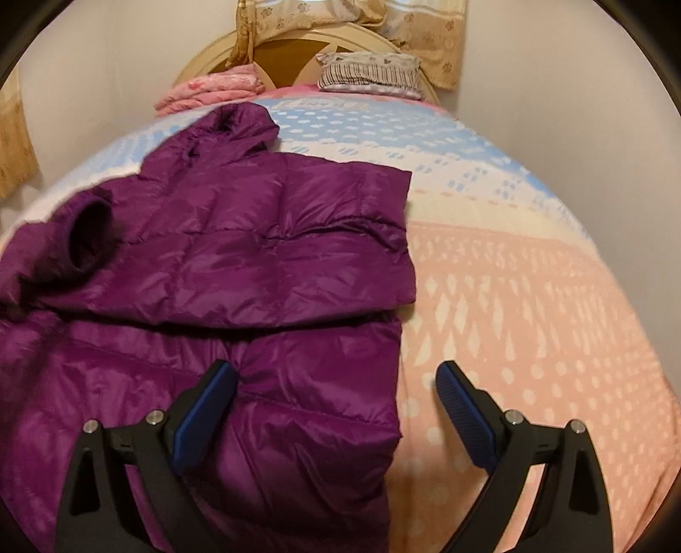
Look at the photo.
Next: depth of the spot at (x=251, y=72) minus depth of the spot at (x=122, y=324). In inches, please. 37 in.
Next: depth of the spot at (x=454, y=167) minus depth of the spot at (x=295, y=206). In inches, please. 7 in.
Next: depth of the spot at (x=405, y=124) minus depth of the spot at (x=200, y=175). In inches, please. 11 in.
The spot at (x=158, y=257) — depth? In inches, please. 6 in.
What is the true 3D distance from the spot at (x=158, y=257) to the spot at (x=251, y=72)? In inches, please. 63 in.
